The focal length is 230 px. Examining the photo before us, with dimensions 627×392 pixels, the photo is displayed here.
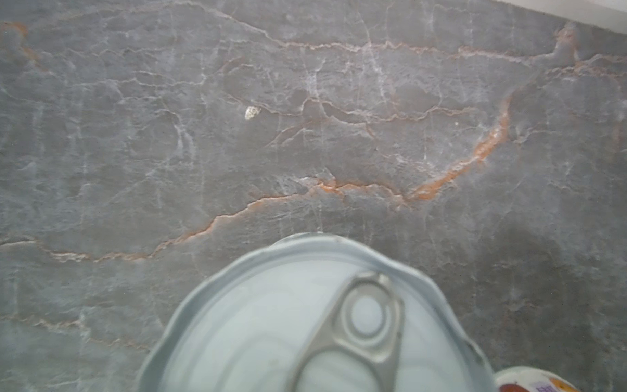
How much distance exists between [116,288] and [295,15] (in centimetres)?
15.3

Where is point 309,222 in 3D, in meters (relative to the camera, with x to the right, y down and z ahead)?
(-0.001, 0.012, 0.111)

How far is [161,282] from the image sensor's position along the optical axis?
105mm

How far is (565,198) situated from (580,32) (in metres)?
0.097

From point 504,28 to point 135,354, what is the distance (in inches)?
9.65

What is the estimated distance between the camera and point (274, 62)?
119 mm

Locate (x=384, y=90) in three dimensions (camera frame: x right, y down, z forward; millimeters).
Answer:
(38, -53, 120)

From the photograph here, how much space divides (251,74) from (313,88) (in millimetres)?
33

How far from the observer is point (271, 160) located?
0.113m

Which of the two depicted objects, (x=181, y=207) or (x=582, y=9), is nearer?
(x=181, y=207)

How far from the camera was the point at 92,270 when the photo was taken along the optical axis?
0.105 metres

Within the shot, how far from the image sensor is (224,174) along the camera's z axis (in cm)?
11.2

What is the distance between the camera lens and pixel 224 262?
0.108 m

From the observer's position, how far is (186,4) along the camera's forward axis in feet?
0.394

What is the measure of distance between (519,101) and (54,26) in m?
0.247

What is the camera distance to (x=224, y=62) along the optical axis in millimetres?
118

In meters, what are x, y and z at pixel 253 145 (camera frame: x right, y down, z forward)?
(-0.030, -0.024, 0.114)

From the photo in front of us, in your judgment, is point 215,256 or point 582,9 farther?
point 582,9

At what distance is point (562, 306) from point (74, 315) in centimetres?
22.8

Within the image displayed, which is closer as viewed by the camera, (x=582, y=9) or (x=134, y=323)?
(x=134, y=323)

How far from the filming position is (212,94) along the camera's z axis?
116mm
